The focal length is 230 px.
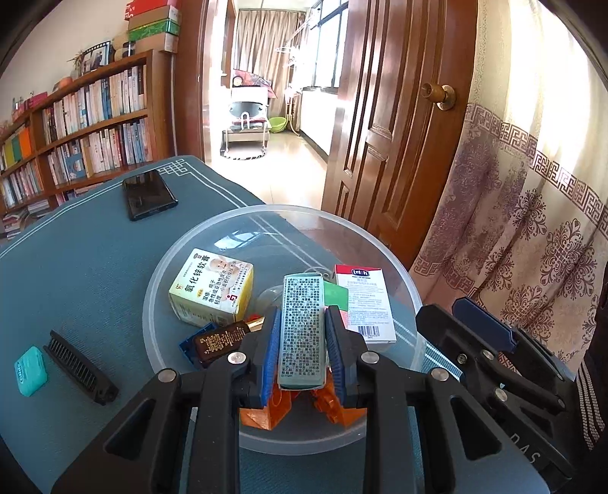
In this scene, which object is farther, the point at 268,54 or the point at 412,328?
the point at 268,54

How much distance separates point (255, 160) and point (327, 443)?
2.902 metres

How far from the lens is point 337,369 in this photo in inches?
3.11

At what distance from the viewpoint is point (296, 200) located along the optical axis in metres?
1.921

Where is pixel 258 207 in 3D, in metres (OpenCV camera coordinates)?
(-0.043, -0.048, 0.237)

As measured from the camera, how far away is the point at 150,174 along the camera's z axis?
35.6 centimetres

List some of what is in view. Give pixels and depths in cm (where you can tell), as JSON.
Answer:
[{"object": "slim grey-green box", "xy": [302, 329], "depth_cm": 11.3}, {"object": "clear bowl", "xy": [410, 289]}, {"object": "yellow carton", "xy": [211, 291], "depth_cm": 14.4}, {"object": "orange blocks", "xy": [266, 412]}, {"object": "tabletop", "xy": [84, 274]}, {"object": "teal floss case", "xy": [30, 371]}]

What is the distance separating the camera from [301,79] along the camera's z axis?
3.371 meters

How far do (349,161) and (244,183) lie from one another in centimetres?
134.9

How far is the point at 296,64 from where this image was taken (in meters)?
3.164

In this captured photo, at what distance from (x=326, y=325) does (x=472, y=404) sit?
78 mm

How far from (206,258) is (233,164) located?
2.640 m

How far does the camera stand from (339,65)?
2185 mm

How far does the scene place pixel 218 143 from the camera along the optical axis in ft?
8.441

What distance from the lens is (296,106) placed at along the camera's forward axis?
370.7 cm

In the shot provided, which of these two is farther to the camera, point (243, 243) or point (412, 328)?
point (243, 243)

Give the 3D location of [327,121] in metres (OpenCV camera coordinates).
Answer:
(0.374, -1.799, 2.783)

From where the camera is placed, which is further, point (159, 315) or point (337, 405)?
point (159, 315)
